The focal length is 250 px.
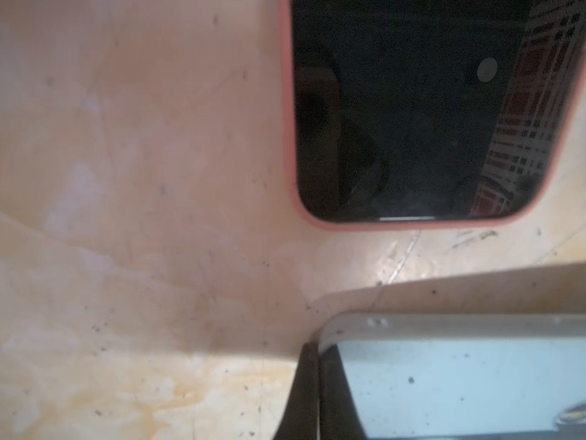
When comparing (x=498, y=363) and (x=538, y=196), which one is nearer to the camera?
(x=538, y=196)

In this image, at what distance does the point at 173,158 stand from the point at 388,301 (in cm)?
8.2

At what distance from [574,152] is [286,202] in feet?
0.29

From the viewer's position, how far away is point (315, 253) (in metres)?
0.08

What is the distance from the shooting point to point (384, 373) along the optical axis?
0.09 metres

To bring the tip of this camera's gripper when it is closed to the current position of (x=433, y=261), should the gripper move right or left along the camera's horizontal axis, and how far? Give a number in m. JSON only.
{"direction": "right", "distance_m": 0.039}

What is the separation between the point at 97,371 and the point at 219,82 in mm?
109

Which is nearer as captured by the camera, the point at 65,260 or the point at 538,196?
the point at 538,196

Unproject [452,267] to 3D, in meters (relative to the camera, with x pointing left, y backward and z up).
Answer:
(-0.056, -0.082, -0.015)

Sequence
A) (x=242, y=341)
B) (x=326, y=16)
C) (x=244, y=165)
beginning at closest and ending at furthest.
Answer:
(x=326, y=16) → (x=244, y=165) → (x=242, y=341)

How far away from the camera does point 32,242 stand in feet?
0.28

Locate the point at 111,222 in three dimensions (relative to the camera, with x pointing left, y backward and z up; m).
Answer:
(0.054, -0.081, -0.001)

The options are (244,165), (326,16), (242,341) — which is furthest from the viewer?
(242,341)

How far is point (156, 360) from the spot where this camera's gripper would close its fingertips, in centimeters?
6.1

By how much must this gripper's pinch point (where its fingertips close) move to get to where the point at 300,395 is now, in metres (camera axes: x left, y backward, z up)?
(0.007, 0.026, 0.005)

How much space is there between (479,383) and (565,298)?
0.05 meters

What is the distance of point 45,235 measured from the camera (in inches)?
3.28

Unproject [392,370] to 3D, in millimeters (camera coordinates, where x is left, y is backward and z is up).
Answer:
(-38, -91, -53)

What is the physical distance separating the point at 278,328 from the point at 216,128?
0.07 metres

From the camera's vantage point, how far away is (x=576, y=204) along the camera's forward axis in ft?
0.24

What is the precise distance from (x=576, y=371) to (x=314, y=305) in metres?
0.11

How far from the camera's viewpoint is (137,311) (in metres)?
0.09

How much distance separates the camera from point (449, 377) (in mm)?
92

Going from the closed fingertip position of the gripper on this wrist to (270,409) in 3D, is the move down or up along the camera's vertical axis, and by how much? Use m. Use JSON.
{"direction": "down", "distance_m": 0.026}

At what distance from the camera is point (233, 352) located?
0.320 ft

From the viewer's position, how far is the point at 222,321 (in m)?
0.09

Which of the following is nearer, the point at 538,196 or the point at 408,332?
the point at 538,196
